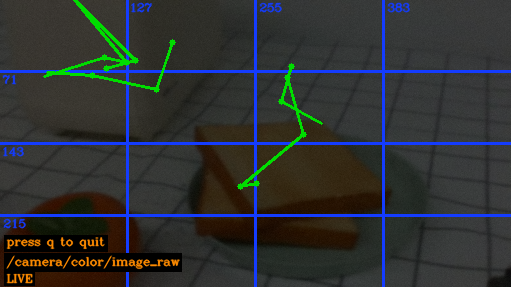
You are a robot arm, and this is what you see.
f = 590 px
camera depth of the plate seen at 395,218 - 0.445 metres
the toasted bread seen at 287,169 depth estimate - 0.433 metres
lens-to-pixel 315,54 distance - 0.758 metres
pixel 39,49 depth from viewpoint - 0.517 metres
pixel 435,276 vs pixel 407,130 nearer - pixel 435,276
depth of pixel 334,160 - 0.451 metres
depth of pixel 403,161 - 0.491 metres
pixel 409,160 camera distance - 0.526 metres
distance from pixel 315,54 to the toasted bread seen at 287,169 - 0.355 metres
